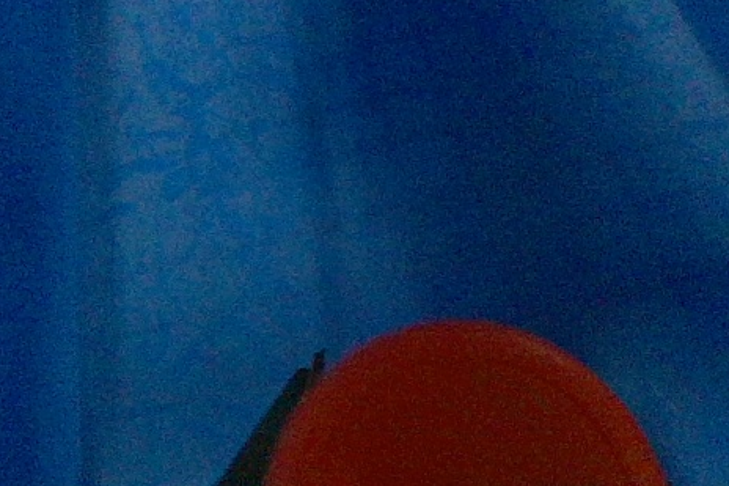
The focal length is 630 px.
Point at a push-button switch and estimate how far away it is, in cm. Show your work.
Position in the image: (472, 480)
Endpoints: (271, 467), (660, 467)
Span in the image = 660 - 271 = 389 px
True span: about 3.9 cm
Distance from the camera = focal length * true span / span in the image = 630 * 3.9 / 389 = 6.3 cm
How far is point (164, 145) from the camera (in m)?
0.330
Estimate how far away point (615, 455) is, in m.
0.061
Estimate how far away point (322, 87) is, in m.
0.333
